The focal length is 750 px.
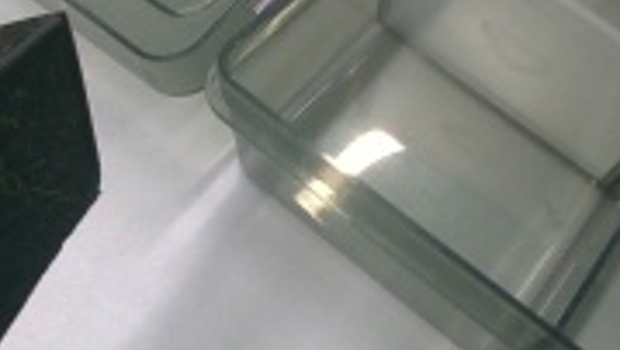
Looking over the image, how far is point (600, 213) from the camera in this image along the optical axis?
0.15 m

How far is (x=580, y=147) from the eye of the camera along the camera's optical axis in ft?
0.49

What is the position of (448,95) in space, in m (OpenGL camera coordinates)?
(0.031, 0.018, -0.162)

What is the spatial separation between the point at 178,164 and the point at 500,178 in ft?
0.22

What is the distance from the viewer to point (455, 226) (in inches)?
5.95

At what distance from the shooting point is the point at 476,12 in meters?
0.14

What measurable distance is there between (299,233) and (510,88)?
2.05 inches

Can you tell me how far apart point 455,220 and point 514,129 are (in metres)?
0.03

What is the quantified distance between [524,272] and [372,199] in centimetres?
5.3

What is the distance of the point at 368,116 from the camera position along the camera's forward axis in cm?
16.0

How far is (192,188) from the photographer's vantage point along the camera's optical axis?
15.5cm

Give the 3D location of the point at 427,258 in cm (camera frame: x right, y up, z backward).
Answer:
(1.7, -1.2, -10.9)

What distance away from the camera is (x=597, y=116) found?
13.8cm

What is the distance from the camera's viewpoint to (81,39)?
0.17 metres

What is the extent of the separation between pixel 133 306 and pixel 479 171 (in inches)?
2.85

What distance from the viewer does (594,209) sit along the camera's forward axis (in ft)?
0.50

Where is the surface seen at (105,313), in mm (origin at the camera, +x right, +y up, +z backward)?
(-36, -25, -145)
